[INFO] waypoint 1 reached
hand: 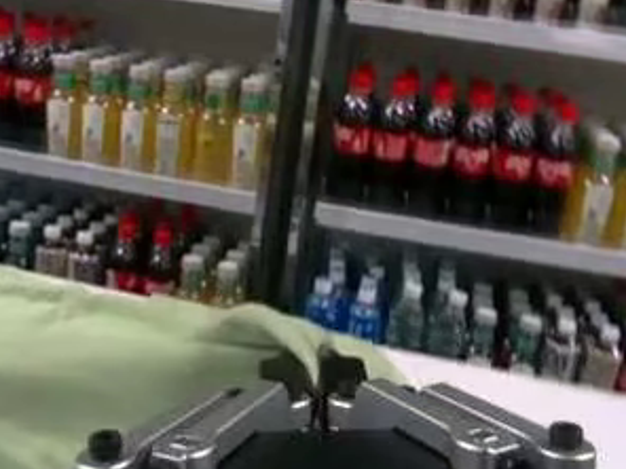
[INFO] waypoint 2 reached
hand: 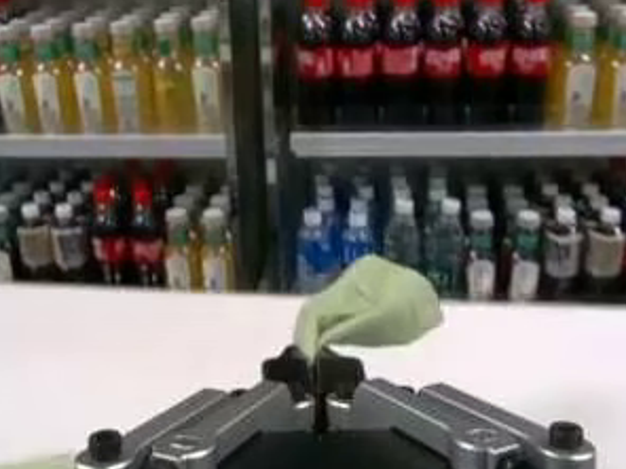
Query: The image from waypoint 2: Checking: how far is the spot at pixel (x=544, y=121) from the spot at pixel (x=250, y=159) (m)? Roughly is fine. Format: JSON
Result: {"estimate_m": 0.5}
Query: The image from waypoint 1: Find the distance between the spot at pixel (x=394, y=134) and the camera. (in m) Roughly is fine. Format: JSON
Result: {"estimate_m": 1.3}
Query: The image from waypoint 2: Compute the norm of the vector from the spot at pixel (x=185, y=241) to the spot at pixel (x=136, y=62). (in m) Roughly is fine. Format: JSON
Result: {"estimate_m": 0.3}
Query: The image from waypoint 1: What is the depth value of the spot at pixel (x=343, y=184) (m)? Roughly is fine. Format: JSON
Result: {"estimate_m": 1.3}
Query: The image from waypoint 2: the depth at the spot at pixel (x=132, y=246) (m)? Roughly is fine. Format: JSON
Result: {"estimate_m": 1.3}
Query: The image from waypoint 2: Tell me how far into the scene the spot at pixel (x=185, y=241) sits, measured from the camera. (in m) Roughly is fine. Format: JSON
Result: {"estimate_m": 1.3}
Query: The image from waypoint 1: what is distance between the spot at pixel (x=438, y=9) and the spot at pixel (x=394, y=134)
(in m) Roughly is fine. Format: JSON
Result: {"estimate_m": 0.2}
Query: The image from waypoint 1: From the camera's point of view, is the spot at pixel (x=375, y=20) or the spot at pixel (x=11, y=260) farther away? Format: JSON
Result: {"estimate": "spot at pixel (x=11, y=260)"}
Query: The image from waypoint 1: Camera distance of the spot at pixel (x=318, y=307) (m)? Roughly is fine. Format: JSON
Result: {"estimate_m": 1.3}
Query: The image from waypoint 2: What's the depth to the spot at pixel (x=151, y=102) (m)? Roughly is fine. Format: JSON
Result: {"estimate_m": 1.3}
